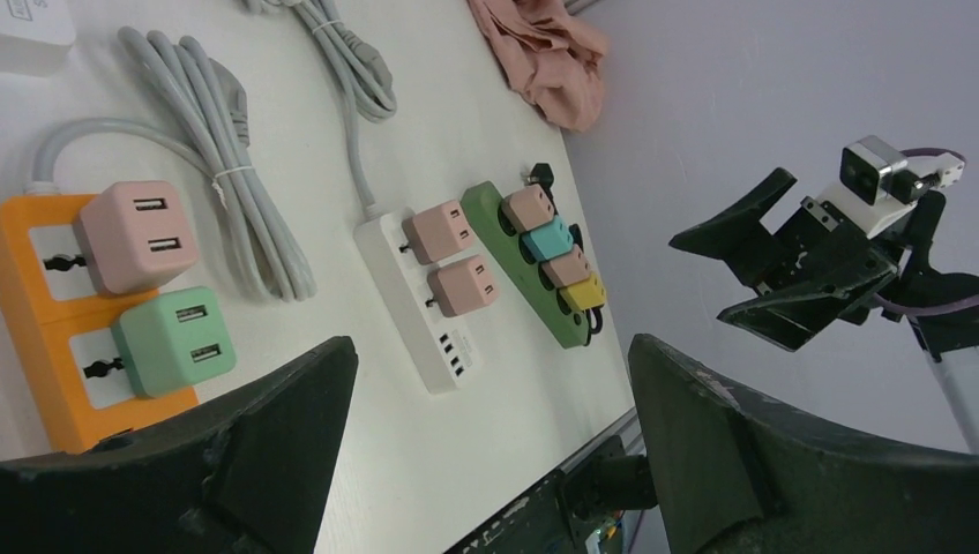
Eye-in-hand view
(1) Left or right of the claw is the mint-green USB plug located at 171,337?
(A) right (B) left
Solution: B
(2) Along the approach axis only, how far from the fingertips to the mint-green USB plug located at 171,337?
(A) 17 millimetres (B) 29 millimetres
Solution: B
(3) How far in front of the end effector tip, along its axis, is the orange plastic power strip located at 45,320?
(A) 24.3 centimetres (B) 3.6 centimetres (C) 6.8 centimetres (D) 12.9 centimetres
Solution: B
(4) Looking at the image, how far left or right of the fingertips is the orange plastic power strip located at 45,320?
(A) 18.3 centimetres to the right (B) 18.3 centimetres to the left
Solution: B
